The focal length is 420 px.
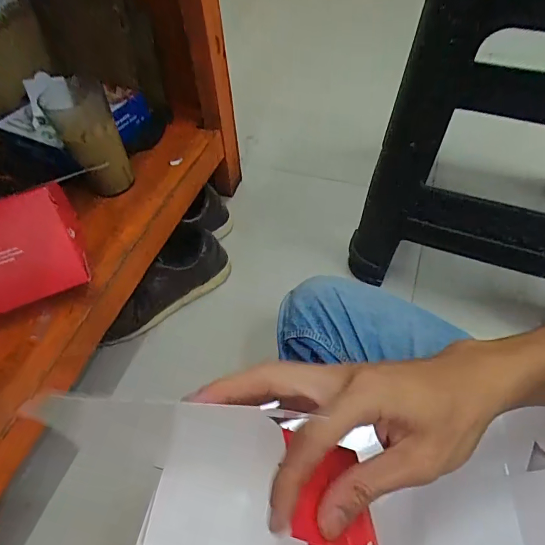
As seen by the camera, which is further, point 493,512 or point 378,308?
point 378,308

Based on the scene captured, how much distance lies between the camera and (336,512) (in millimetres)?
218

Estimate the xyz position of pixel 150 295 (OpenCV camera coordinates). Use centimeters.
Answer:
(-18.1, 3.3, 62.6)

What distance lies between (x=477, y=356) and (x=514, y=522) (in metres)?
0.183

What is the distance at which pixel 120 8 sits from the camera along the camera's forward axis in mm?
616

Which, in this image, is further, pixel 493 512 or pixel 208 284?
pixel 208 284

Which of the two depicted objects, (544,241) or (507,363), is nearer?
(507,363)

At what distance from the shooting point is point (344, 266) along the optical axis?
674 millimetres

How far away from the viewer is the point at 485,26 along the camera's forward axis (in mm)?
343

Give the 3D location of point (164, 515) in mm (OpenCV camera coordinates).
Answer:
(-79, 179, 311)

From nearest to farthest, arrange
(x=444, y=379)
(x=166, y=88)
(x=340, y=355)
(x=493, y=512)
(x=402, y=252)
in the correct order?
1. (x=444, y=379)
2. (x=493, y=512)
3. (x=340, y=355)
4. (x=402, y=252)
5. (x=166, y=88)

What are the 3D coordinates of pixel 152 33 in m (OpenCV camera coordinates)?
(-0.178, -0.353, 0.627)

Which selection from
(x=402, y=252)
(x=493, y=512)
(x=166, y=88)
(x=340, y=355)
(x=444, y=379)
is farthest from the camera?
(x=166, y=88)

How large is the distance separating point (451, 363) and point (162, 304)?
1.556 ft

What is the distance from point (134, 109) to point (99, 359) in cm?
38.2

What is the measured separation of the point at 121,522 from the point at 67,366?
0.178 meters

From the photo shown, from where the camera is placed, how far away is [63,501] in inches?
17.43

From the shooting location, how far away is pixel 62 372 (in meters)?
0.472

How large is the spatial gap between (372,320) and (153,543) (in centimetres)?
29.6

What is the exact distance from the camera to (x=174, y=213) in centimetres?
61.1

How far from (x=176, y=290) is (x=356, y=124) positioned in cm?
47.5

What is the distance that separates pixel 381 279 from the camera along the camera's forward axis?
653 millimetres

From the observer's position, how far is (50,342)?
1.529ft
